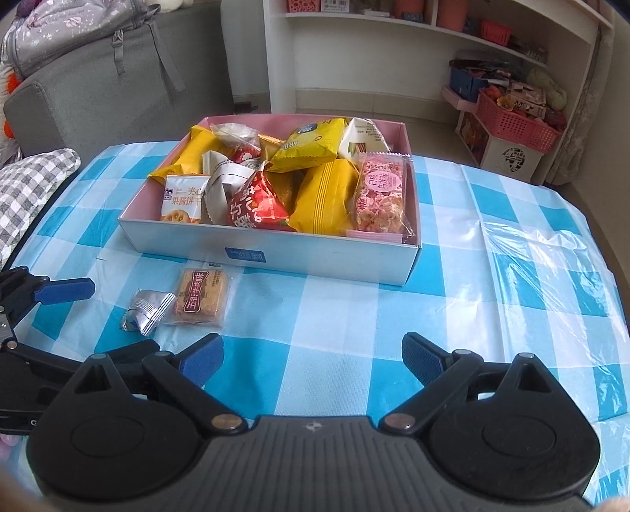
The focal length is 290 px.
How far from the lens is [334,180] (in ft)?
0.758

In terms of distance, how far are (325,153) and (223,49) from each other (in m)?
1.018

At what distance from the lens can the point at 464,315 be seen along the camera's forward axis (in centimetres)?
20.6

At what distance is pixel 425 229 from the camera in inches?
10.27

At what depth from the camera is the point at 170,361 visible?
0.091 m

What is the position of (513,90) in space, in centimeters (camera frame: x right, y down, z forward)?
(63.1, -55.5, 62.9)

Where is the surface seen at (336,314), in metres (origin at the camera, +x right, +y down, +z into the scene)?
(0.017, 0.034, 0.209)

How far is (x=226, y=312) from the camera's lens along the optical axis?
8.45 inches

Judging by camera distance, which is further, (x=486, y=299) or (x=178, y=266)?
(x=178, y=266)

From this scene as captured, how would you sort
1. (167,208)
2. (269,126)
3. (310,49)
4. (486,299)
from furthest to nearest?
(310,49) → (269,126) → (167,208) → (486,299)

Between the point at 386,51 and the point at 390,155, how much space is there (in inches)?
40.55

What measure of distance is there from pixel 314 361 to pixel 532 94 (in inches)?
39.45

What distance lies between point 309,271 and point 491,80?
101.4 centimetres

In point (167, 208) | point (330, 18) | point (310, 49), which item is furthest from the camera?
point (310, 49)

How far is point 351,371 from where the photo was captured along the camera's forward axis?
18.4cm

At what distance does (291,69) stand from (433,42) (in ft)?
1.894

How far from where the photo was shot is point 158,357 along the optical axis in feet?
0.277

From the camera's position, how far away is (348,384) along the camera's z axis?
0.586ft

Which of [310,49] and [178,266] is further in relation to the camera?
[310,49]

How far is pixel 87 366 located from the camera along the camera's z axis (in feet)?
0.224

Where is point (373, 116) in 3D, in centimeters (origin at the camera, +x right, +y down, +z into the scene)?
(25.9, -63.7, 110.1)

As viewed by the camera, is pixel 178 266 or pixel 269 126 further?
pixel 269 126

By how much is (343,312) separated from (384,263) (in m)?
0.046
